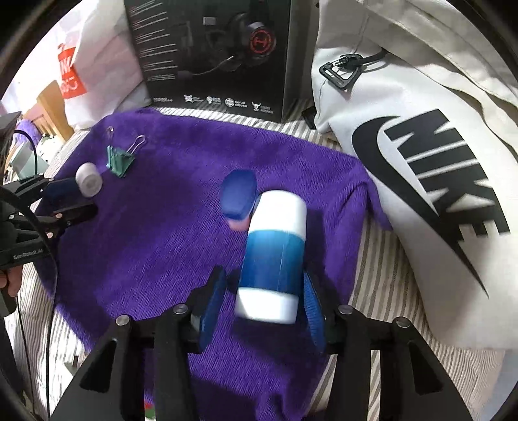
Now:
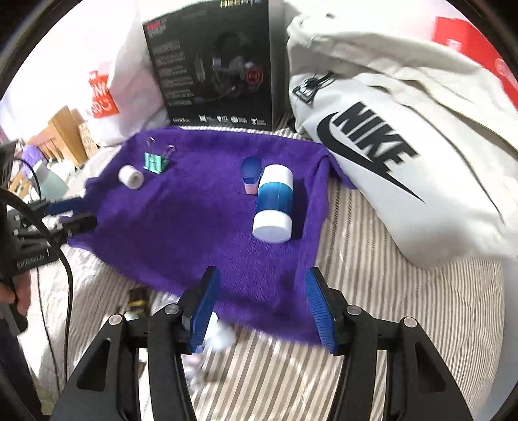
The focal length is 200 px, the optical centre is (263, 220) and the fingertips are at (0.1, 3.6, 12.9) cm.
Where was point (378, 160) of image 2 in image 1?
[450, 218]
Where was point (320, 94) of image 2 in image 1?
[365, 80]
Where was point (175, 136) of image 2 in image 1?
[146, 124]
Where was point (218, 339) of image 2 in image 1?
out of view
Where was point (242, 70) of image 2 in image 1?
[244, 33]
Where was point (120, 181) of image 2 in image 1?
[77, 183]
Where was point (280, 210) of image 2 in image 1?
[280, 289]
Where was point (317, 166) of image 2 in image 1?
[347, 197]
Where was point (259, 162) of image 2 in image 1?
[253, 183]
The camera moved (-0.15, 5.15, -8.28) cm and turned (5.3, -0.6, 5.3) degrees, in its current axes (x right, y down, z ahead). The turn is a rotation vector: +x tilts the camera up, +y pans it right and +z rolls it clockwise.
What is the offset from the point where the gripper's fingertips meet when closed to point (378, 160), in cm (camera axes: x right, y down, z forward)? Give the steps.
In image 1: (450, 218)
Lens distortion: too large to triangulate
Depth ≈ 15.7 cm
Right of the camera ≈ 10.7 cm
Down from the camera ≈ -5.6 cm
From the fingertips = (right, down, depth) - fingertips = (10.7, -5.6, 15.7) - (0.1, 3.6, 12.9) = (10.6, -9.2, 2.8) cm
Between the fingers? no
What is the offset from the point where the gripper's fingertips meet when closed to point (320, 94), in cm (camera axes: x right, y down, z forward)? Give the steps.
In image 1: (365, 80)
Lens distortion: too large to triangulate
Depth ≈ 19.7 cm
Right of the camera ≈ 6.8 cm
Down from the camera ≈ -15.1 cm
From the fingertips = (right, down, depth) - fingertips = (6.8, -15.1, 19.7) - (0.1, 3.6, 12.9) = (6.7, -18.7, 6.8) cm
Between the fingers? no
